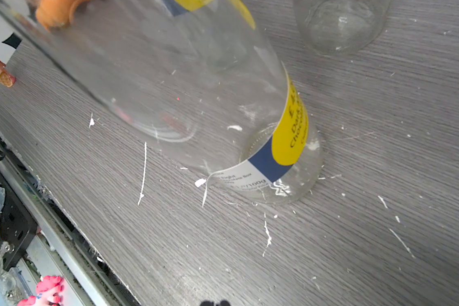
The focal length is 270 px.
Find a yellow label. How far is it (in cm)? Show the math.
Pixel: (290, 133)
Endpoints: (282, 165), (299, 97)
Apparent size = sqrt((299 - 282)**2 + (165 - 97)**2) = 70 px
Physical size ~ 3.5 cm
Distance from the camera = focal length * physical size / apparent size = 270 * 3.5 / 70 = 13.5 cm
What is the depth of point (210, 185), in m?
0.252
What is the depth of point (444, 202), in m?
0.175
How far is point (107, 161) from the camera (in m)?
0.321
